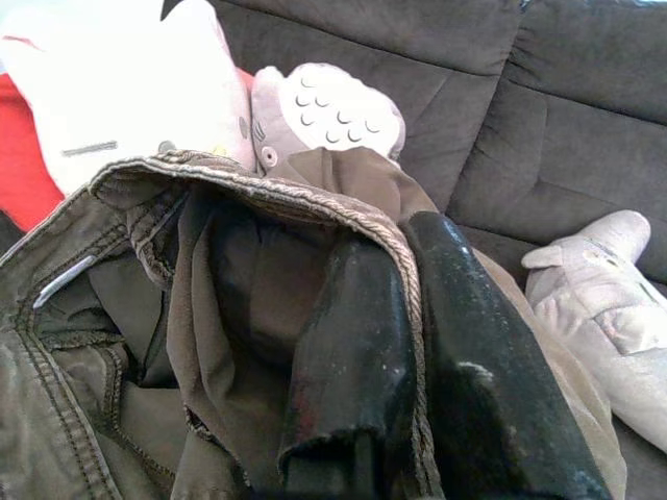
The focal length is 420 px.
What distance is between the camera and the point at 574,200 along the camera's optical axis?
869mm

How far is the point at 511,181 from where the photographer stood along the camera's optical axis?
0.903m

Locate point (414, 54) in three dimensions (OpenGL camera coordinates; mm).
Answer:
(175, 419, -902)

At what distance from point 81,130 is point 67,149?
0.109 feet

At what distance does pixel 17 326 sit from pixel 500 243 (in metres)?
0.891

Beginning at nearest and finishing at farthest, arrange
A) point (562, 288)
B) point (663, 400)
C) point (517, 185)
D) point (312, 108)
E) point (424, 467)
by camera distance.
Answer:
1. point (424, 467)
2. point (663, 400)
3. point (562, 288)
4. point (312, 108)
5. point (517, 185)

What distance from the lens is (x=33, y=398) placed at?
13.4 centimetres

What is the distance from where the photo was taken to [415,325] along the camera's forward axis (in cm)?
6.3

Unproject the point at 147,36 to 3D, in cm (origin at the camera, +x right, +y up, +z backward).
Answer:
(-29.7, 34.1, -67.0)

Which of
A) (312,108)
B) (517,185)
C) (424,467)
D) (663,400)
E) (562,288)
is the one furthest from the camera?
(517,185)

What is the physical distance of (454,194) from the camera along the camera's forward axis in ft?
3.113

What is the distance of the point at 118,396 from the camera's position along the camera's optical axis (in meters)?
0.143

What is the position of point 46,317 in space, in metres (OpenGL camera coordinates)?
(-0.105, -0.025, -0.153)

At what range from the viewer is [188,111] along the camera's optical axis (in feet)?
2.241

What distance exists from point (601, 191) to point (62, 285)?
0.967 m

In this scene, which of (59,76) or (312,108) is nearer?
(59,76)

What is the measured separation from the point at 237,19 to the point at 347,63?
0.282m

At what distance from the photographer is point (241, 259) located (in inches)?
4.32

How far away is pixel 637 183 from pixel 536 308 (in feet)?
1.375

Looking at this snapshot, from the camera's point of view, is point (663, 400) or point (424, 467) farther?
point (663, 400)

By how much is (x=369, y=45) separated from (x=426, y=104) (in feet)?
0.594

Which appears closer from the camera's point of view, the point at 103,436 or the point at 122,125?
the point at 103,436

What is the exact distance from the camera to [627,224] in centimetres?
81.0
